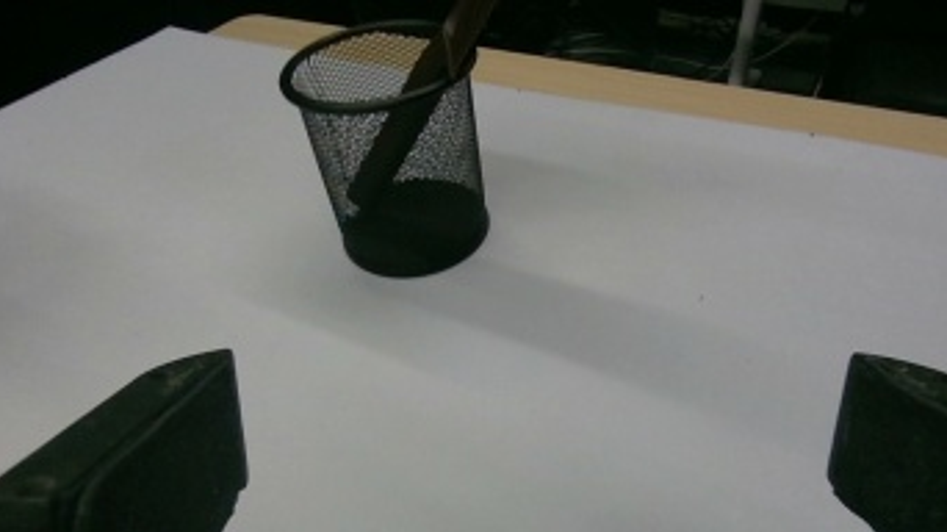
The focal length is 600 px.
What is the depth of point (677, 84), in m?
0.473
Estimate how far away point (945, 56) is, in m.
0.848
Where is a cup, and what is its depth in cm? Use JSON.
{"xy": [389, 131], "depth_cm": 25.4}
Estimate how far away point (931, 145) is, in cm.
38.3
